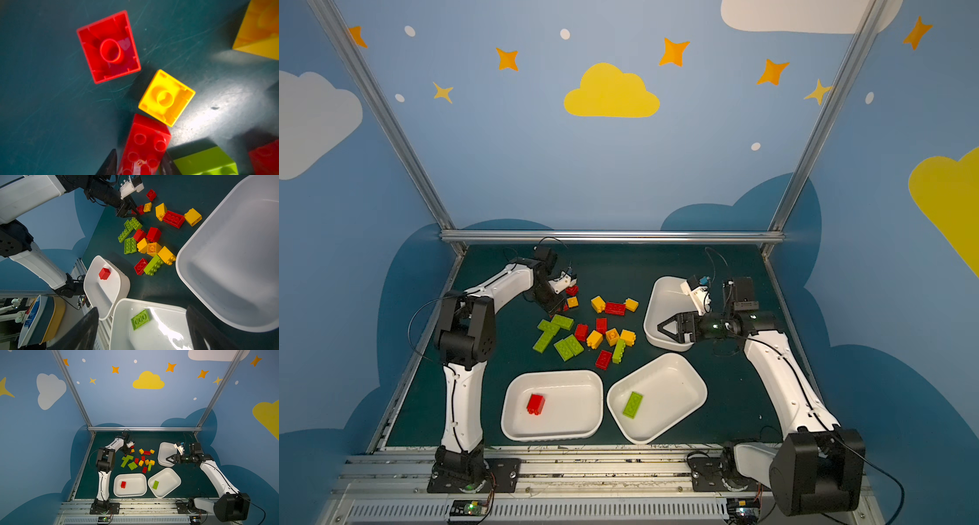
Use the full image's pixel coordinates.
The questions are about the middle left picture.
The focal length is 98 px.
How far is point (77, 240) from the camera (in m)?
0.715
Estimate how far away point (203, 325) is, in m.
0.069
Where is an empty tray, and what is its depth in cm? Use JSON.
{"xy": [226, 281], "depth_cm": 21.0}
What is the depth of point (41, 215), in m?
0.561
